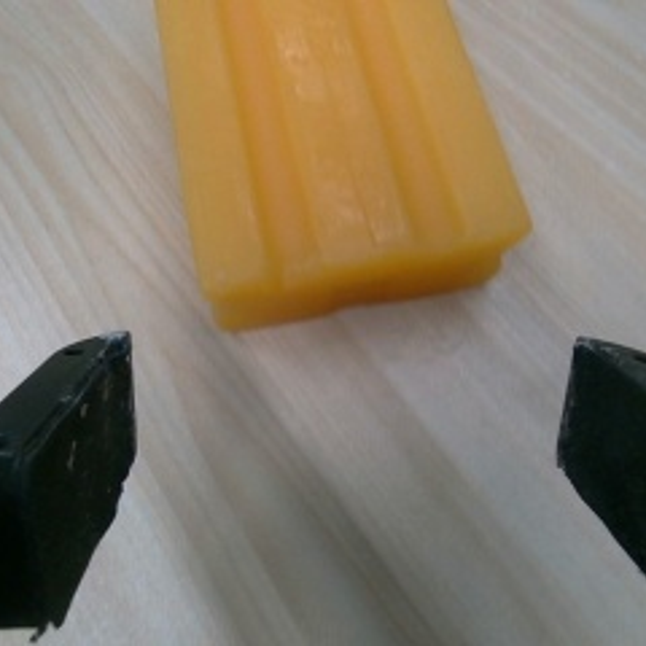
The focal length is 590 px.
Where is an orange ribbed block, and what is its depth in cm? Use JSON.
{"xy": [351, 195], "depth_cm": 12.7}
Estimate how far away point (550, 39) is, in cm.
17.0
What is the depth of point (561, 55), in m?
0.168
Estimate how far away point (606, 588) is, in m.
0.125
